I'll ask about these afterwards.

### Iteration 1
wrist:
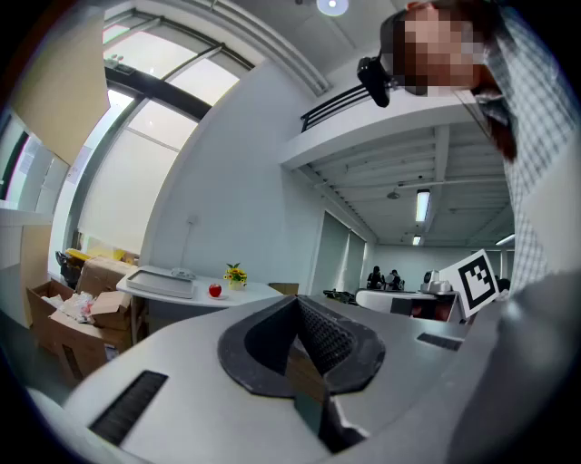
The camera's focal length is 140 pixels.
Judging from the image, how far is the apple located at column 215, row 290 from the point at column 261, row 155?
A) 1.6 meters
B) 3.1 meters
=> A) 1.6 meters
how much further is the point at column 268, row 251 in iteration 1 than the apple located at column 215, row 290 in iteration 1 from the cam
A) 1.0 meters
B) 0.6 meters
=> A) 1.0 meters

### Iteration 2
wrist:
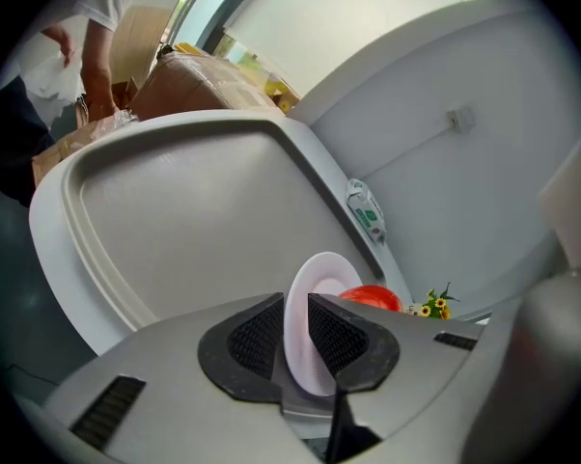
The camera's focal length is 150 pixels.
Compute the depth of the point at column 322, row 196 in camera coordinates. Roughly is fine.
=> 0.2 meters
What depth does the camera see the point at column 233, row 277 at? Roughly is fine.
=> 0.1 meters
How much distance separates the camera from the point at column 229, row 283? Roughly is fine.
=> 0.1 meters
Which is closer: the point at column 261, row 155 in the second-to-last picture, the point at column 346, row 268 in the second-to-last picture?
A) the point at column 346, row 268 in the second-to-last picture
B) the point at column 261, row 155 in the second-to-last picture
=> B) the point at column 261, row 155 in the second-to-last picture
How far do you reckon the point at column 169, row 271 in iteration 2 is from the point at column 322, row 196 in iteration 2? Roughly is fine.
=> 0.2 meters
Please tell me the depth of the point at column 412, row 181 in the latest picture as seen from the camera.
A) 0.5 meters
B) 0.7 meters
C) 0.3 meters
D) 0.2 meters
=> A) 0.5 meters
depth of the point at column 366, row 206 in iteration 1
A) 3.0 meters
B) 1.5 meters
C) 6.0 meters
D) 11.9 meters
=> A) 3.0 meters
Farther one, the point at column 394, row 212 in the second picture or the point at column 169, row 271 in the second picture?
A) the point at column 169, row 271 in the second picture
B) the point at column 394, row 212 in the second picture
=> B) the point at column 394, row 212 in the second picture
